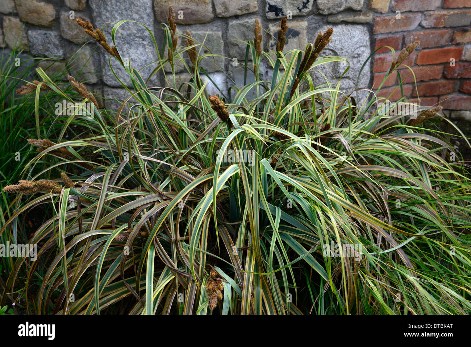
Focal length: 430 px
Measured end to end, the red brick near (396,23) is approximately 0.21 meters.
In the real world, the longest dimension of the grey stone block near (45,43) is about 0.18 meters.
